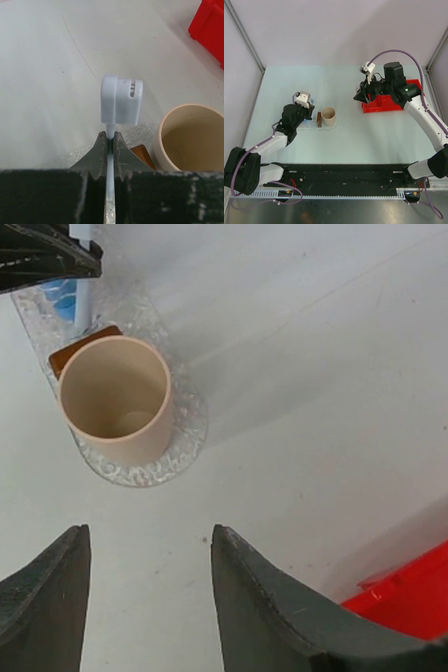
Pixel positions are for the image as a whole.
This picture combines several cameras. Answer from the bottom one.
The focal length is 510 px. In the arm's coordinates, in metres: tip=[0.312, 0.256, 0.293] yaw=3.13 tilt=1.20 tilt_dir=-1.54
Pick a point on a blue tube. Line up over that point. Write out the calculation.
Blue tube: pixel (63, 298)
Spot straight below the gripper: (192, 603)
Error right in the picture ≈ -0.095 m
Error up in the picture ≈ 0.241 m
Picture right, in the arm's axes = (cos(yaw), sin(yaw)) = (cos(3.13), sin(3.13)) = (-1.000, 0.012)
Picture up, in the arm's axes = (-sin(yaw), cos(yaw)) = (-0.012, -1.000)
Move = error right * picture right + error up * picture up = -0.095 * (-1.000, 0.012) + 0.241 * (-0.012, -1.000) = (0.092, -0.242) m
New position = tip + move = (0.312, 0.256) + (0.092, -0.242) = (0.404, 0.014) m
Distance to move = sqrt(0.092^2 + (-0.242)^2) = 0.259 m
Lined up to begin with (within 0.02 m)? 0.259 >= 0.02, so no
